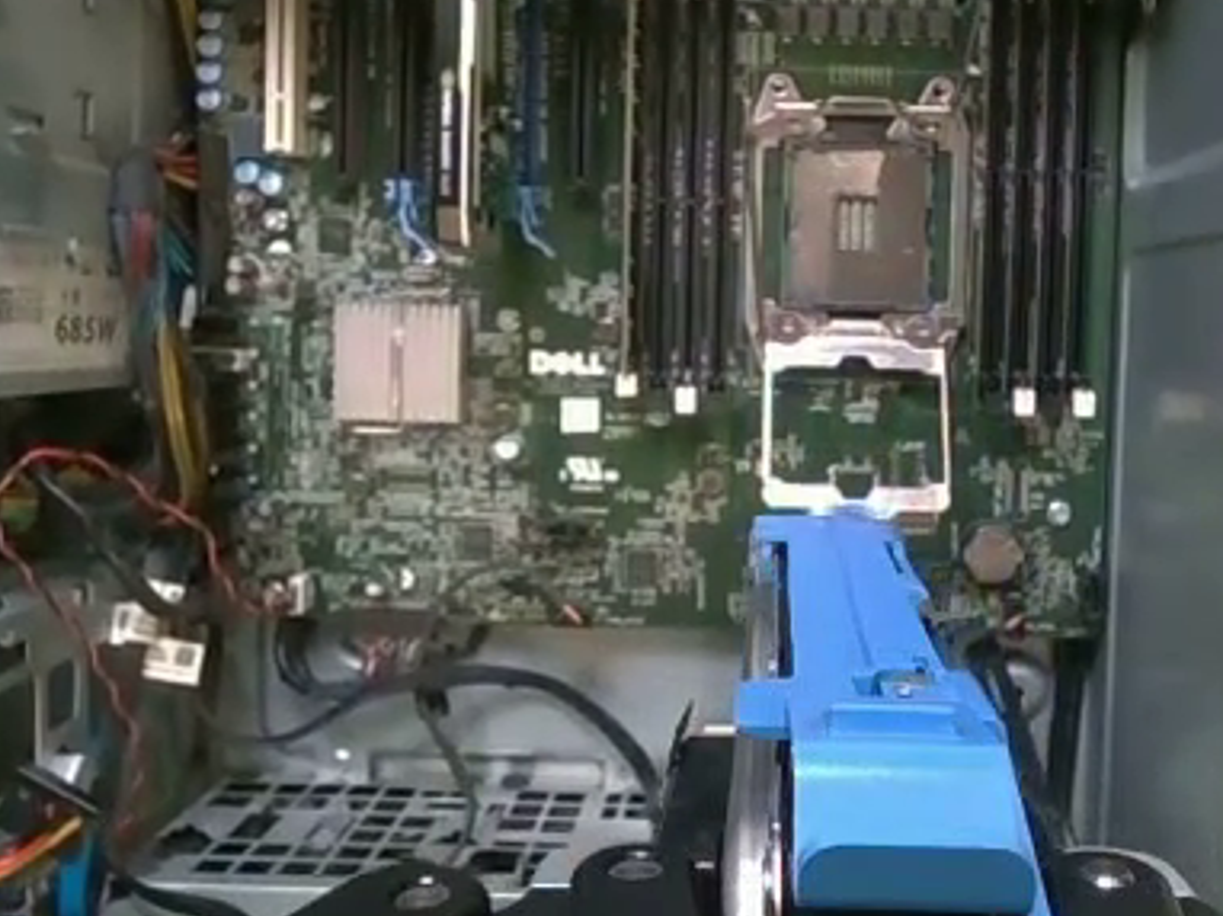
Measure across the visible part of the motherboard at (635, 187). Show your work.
Real size: about 31.5 cm
Edge pixels: (215, 184), (1111, 191)
Size in the image = sqrt((1111 - 215)^2 + (191 - 184)^2) = 896 px
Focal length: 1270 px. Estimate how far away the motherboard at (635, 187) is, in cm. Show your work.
Depth = focal length * real size / size in the image = 1270 * 31.5 / 896 = 44.6 cm
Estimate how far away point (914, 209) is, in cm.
44.4
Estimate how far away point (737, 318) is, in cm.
44.6
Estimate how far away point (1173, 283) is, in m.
0.399
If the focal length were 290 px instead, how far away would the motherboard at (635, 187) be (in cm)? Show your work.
Depth = focal length * real size / size in the image = 290 * 31.5 / 896 = 10.2 cm
